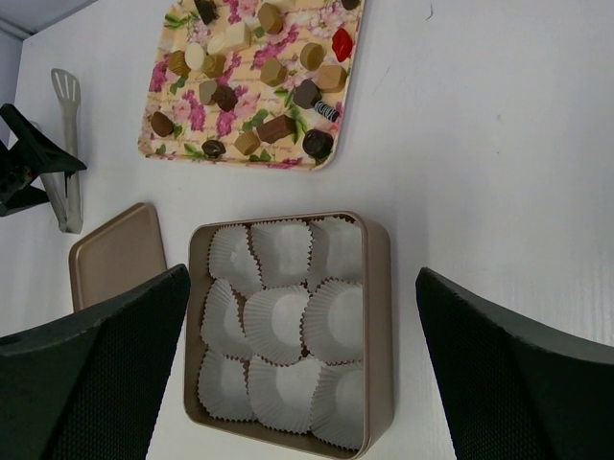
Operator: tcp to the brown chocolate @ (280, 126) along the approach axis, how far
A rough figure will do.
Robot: about 23 cm
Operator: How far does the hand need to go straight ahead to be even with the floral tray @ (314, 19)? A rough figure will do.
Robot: about 33 cm
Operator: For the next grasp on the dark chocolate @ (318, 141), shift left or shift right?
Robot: right
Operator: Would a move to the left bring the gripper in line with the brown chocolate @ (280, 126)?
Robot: yes
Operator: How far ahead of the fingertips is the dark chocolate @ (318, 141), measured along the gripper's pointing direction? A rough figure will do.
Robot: about 21 cm
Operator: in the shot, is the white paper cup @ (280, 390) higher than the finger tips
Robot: no
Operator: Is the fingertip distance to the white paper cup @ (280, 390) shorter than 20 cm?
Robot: no
